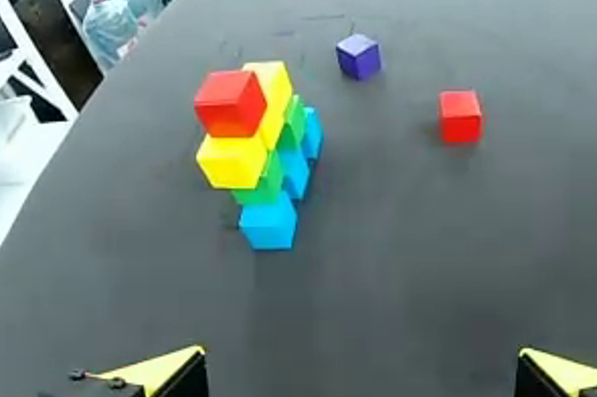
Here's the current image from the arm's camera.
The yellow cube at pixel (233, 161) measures 42 millimetres across.
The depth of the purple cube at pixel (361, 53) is 387 millimetres.
